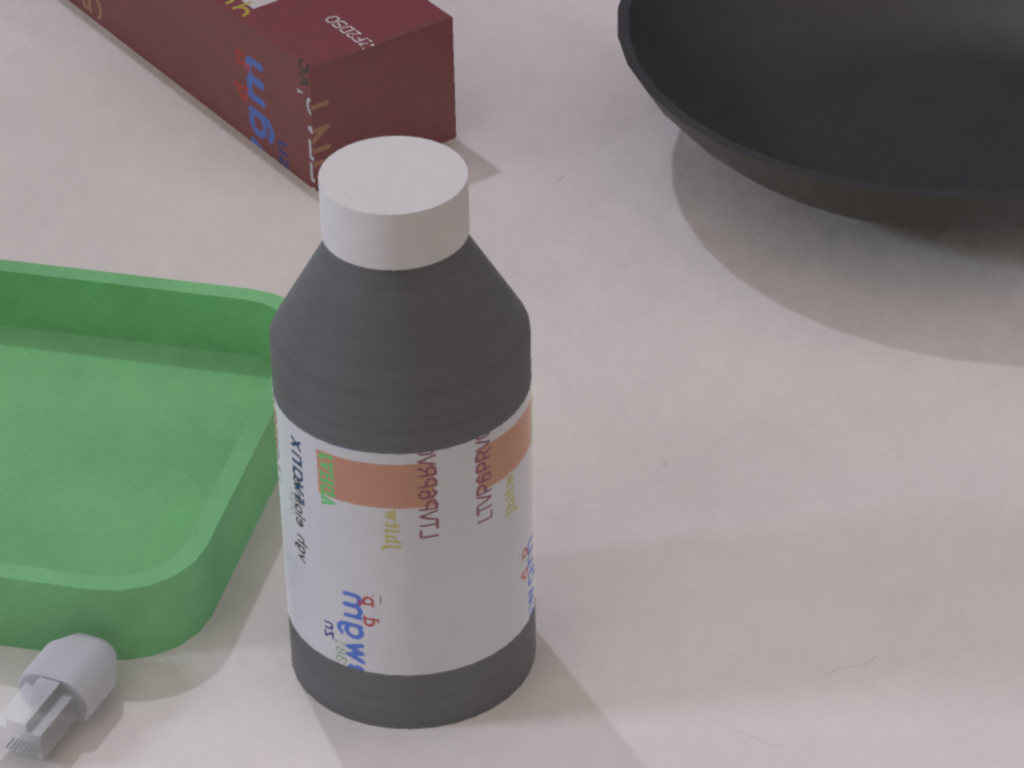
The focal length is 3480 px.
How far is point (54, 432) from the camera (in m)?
0.83
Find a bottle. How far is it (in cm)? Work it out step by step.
Location: (404, 449)
Edge pixels: (394, 136), (410, 728)
Apparent span = sqrt((410 - 394)^2 + (728 - 136)^2) = 592 px
Real span ≈ 12.9 cm
Depth = focal length * real span / apparent span = 3480 * 12.9 / 592 = 75.8 cm
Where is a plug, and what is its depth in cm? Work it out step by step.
Location: (57, 693)
Edge pixels: (25, 670), (85, 720)
Apparent span = sqrt((85 - 25)^2 + (720 - 670)^2) = 78 px
Real span ≈ 1.7 cm
Depth = focal length * real span / apparent span = 3480 * 1.7 / 78 = 75.8 cm
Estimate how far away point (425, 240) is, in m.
0.69
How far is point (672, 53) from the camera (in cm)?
93.7
